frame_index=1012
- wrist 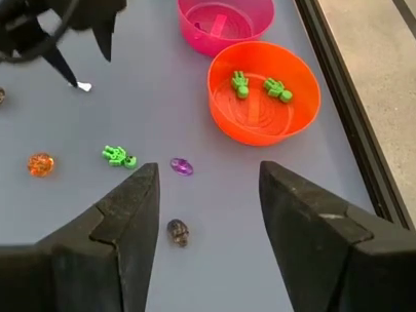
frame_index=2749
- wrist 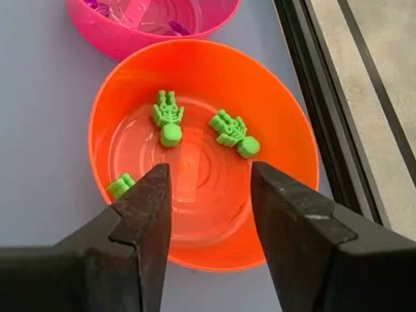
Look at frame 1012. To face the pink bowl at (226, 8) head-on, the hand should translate 0.055 m right and 0.045 m up.
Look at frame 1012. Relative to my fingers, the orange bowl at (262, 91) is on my right.
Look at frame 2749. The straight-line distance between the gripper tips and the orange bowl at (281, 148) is 0.099 m.
